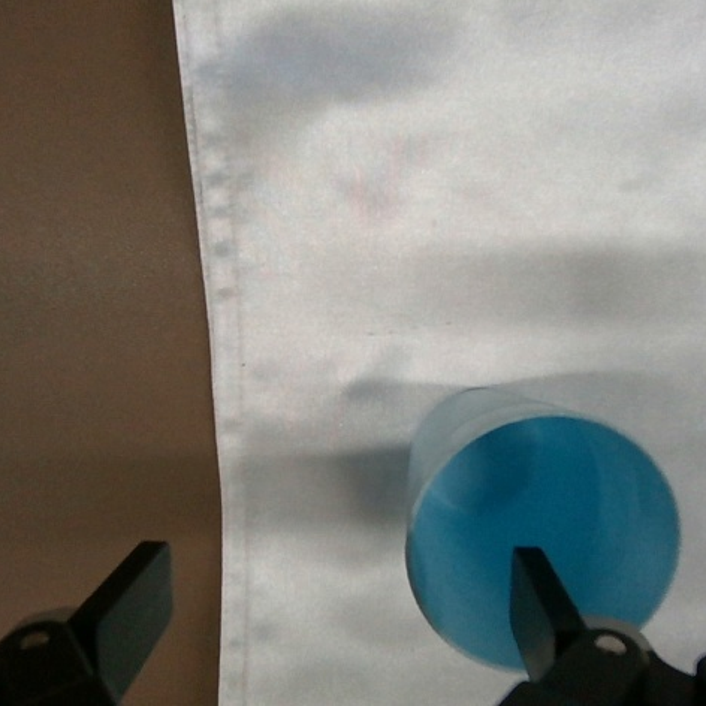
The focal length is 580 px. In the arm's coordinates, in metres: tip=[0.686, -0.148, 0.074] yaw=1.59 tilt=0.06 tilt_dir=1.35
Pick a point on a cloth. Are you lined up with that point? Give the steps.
Cloth: pixel (575, 196)
Spot straight below the gripper: (343, 488)
Offset right in the image ≈ 0.094 m
Offset up in the image ≈ 0.115 m
Image right, in the arm's axes = (cos(yaw), sin(yaw)) = (cos(1.59), sin(1.59)) = (-0.019, 1.000)
Image up, in the arm's axes = (-sin(yaw), cos(yaw)) = (-1.000, -0.019)
Move = offset right * image right + offset up * image up = 0.094 * (-0.019, 1.000) + 0.115 * (-1.000, -0.019) = (-0.117, 0.092) m
Goal = tip + move = (0.686, -0.148) + (-0.117, 0.092) = (0.569, -0.056) m
Length of the move = sqrt((-0.117)^2 + 0.092^2) = 0.149 m
Lined up (within 0.02 m)? 0.149 >= 0.02, so no
